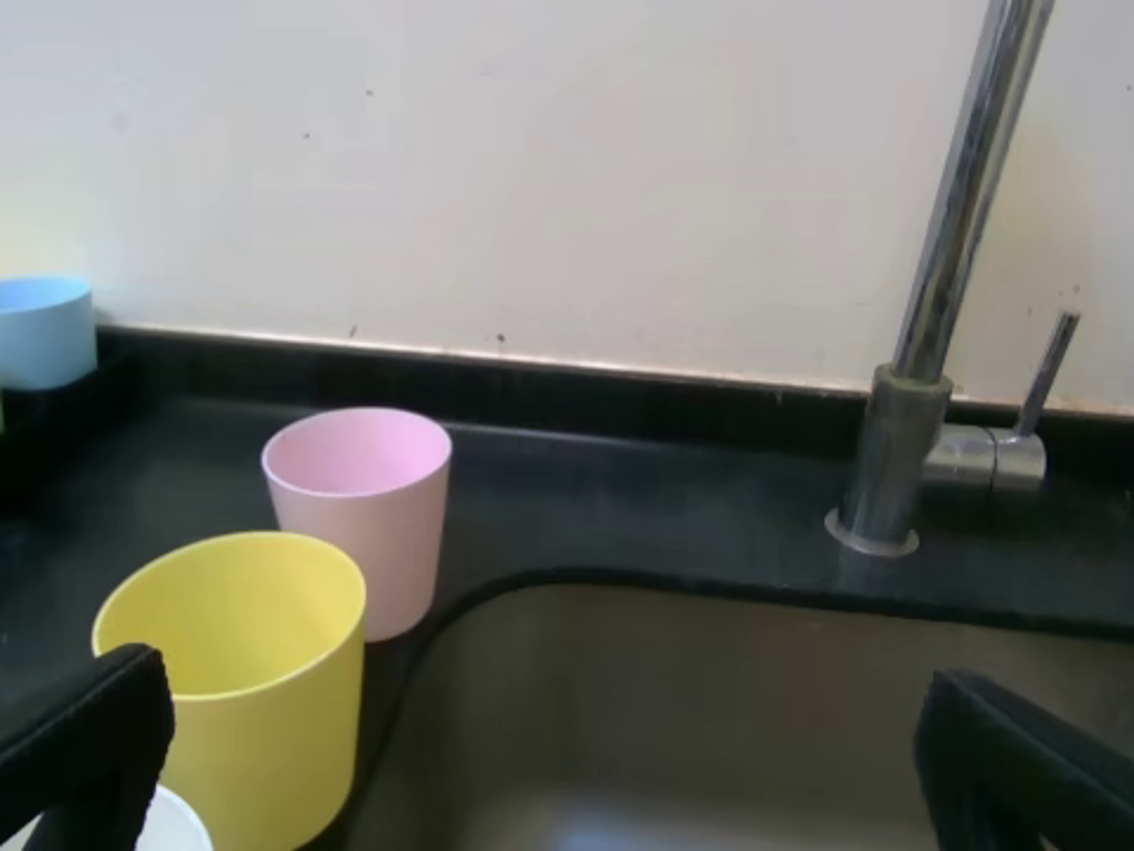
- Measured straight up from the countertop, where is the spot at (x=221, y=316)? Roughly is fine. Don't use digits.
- Six centimetres.
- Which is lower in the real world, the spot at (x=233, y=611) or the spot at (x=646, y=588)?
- The spot at (x=646, y=588).
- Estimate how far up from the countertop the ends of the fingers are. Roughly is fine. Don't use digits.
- Seventeen centimetres.
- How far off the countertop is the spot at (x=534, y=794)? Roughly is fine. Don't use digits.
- Zero centimetres.
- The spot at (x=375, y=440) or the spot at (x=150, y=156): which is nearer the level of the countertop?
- The spot at (x=375, y=440).
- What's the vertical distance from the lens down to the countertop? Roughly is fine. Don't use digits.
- Twenty-four centimetres.
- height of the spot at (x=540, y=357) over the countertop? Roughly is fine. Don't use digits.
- Four centimetres.
